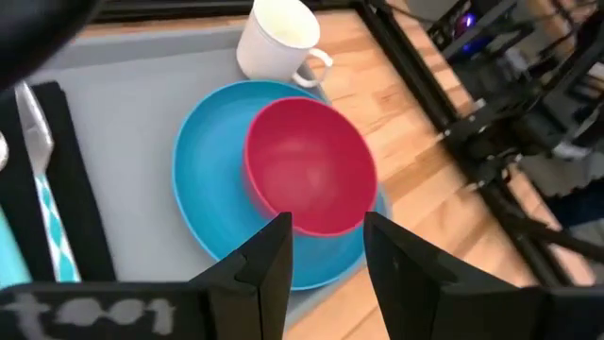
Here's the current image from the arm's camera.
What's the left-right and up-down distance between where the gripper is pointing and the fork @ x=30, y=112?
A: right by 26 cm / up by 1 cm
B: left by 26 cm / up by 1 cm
B
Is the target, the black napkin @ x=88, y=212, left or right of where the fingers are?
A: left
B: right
A
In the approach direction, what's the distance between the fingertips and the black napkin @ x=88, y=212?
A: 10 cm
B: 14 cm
B
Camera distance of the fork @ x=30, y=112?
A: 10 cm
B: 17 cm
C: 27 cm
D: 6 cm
C
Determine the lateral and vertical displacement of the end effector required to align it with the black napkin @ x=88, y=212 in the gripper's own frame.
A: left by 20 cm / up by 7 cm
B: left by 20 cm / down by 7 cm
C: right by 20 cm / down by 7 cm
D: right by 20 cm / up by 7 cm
B
